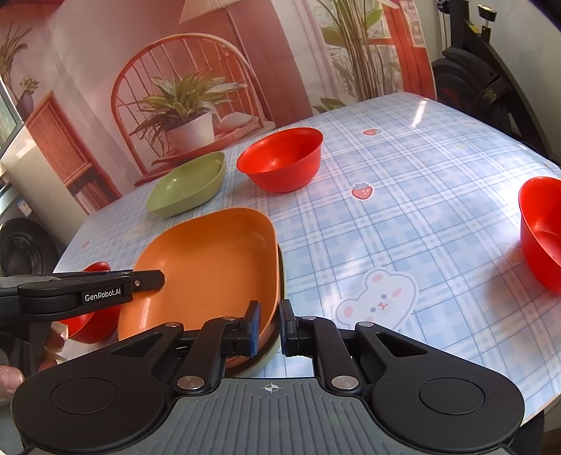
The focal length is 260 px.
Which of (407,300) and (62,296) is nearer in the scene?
(62,296)

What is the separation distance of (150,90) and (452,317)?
0.77 metres

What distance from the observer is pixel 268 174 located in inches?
11.63

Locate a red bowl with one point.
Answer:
[281, 159]

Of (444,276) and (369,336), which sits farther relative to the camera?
(444,276)

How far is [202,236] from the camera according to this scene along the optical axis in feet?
0.75

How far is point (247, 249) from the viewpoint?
0.691 feet

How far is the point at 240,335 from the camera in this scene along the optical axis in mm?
91

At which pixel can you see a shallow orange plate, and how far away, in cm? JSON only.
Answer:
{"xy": [207, 266], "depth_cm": 21.6}

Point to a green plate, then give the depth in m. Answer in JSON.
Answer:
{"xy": [188, 184], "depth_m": 0.468}

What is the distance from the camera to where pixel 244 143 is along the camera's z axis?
0.53 metres

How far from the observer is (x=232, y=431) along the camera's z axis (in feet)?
0.14

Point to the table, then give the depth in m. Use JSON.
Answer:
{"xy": [403, 217], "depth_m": 0.235}

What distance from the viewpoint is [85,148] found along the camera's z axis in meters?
0.64

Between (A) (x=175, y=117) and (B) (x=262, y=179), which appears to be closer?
(B) (x=262, y=179)

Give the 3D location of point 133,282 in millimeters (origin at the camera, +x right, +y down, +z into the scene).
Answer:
(-101, 29, 177)

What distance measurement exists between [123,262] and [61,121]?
0.61 metres

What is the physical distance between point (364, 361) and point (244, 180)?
0.36 m

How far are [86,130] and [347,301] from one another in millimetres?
836

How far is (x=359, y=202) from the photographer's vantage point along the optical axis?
274 mm

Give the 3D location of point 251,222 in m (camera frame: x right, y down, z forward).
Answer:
(-0.013, -0.018, 0.211)
